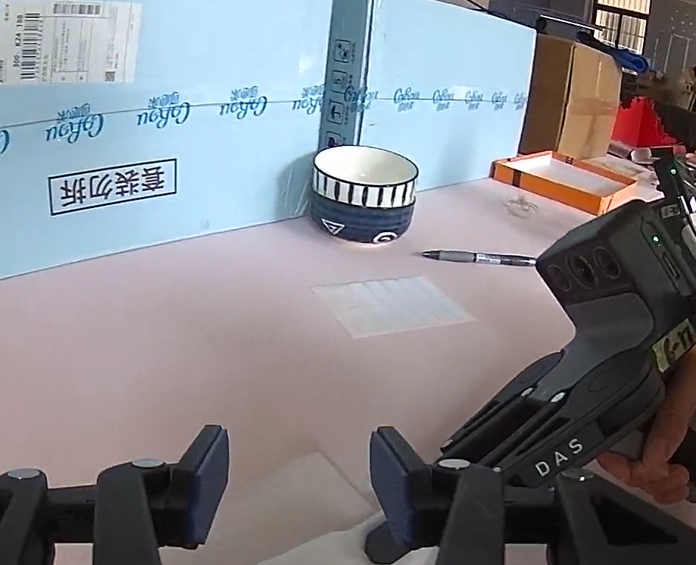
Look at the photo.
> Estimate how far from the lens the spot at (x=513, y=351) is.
That's 313 millimetres.
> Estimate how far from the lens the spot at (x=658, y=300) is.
That's 187 millimetres.
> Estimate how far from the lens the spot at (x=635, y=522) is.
That's 77 millimetres.
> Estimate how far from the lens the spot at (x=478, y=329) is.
That's 325 millimetres.
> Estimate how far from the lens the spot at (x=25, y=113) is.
That's 302 millimetres.
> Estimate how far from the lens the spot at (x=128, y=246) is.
That's 371 millimetres.
